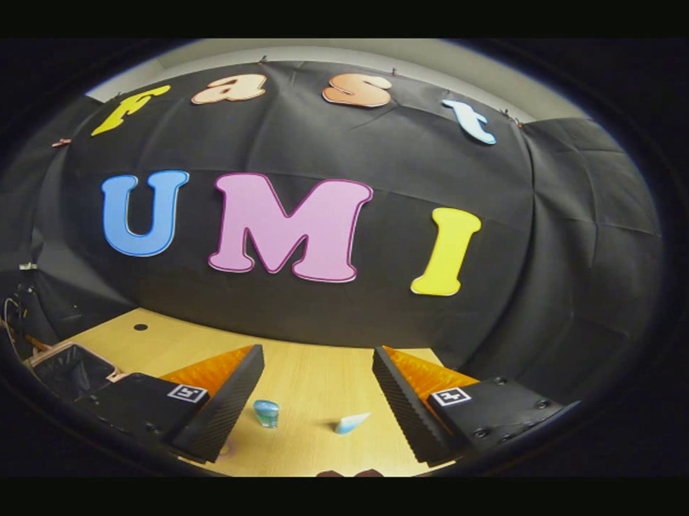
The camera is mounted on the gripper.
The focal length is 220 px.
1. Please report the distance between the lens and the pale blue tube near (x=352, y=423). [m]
Maybe 0.265 metres.
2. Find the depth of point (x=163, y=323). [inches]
Maybe 21.1 inches.
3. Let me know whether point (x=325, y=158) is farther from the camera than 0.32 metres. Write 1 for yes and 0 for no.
1
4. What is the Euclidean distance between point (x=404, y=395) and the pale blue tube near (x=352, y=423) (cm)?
I'd say 31.1 centimetres.
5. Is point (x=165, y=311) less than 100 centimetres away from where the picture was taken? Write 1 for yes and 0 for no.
1
